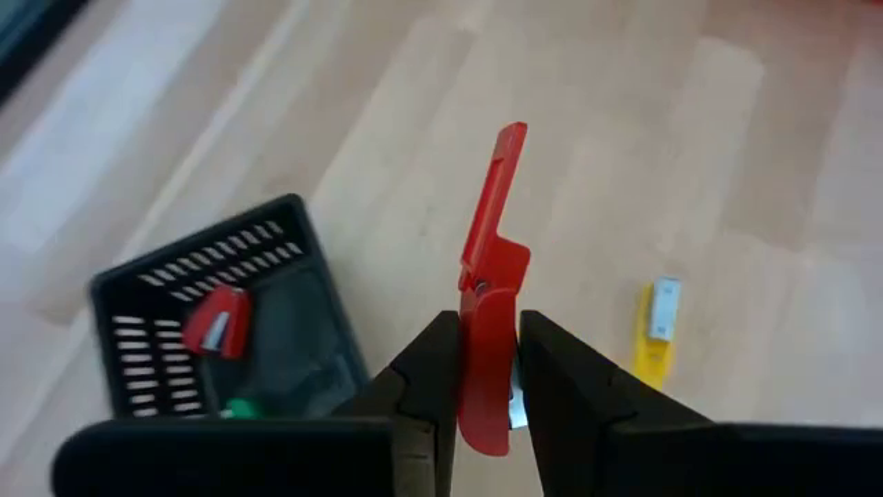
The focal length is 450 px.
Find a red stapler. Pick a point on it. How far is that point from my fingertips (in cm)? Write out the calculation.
Where the fingertips would meet: pixel (486, 331), depth ≈ 11.0 cm
Red stapler: pixel (489, 304), depth ≈ 9.6 cm
Ahead = object depth - fingertip depth = 9.6 - 11.0 = -1.4 cm
Right of the fingertips ≈ -0.1 cm
Down from the fingertips ≈ -0.8 cm
Total distance = √(ahead² + right² + down²) = √((-1.4)² + (-0.1)² + (-0.8)²) = 1.6 cm
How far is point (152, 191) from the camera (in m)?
0.286
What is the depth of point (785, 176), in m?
0.272
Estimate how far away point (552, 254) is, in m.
0.264
